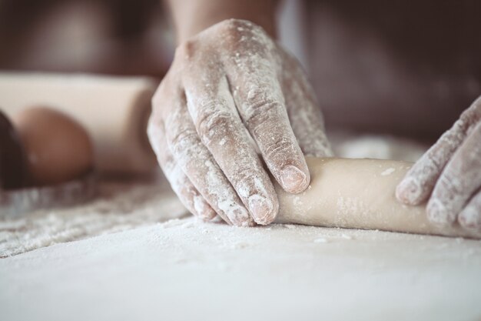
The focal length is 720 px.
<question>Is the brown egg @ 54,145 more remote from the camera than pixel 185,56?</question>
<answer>yes</answer>
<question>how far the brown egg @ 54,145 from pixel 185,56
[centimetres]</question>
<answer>12.2</answer>
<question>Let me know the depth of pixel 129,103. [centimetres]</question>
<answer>54.3</answer>
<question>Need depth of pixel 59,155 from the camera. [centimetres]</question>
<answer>45.1</answer>
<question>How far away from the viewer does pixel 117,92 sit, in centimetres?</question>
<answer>55.1</answer>
